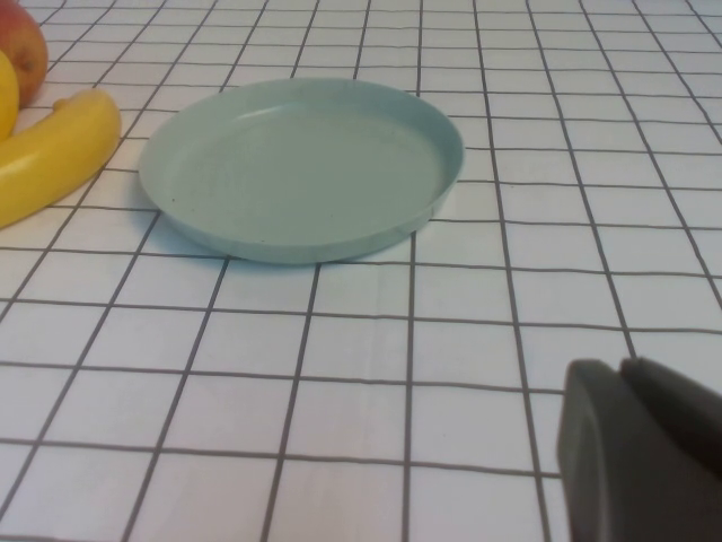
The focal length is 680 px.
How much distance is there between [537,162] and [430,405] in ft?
0.693

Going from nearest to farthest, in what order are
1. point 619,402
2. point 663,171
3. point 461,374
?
point 619,402 → point 461,374 → point 663,171

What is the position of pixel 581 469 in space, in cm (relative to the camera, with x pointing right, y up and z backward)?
(3.4, -2.8, -10.6)

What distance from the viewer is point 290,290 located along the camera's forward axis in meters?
0.346

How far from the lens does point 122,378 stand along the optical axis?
304 mm

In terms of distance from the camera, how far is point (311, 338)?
0.321 metres

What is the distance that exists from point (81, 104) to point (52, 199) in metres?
0.066

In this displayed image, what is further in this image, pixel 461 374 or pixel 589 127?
pixel 589 127

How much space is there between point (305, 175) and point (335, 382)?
163 mm

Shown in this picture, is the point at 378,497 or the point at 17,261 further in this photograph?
the point at 17,261

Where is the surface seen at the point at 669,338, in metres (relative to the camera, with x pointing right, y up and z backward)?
(0.144, -0.024, -0.319)

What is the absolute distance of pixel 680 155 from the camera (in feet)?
1.438

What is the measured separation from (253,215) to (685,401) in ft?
1.034

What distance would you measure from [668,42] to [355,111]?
0.938ft

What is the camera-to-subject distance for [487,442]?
0.909ft

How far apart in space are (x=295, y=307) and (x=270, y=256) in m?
0.032

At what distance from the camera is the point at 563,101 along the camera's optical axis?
0.495 meters

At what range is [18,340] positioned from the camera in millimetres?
322

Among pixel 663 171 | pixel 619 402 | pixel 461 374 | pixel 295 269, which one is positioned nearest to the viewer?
pixel 619 402

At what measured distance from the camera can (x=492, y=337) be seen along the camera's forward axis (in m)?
0.320

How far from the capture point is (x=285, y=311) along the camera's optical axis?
0.335m

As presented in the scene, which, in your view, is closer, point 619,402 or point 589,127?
point 619,402

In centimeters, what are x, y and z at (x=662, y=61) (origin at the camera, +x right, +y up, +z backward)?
(23.9, 17.6, -54.3)
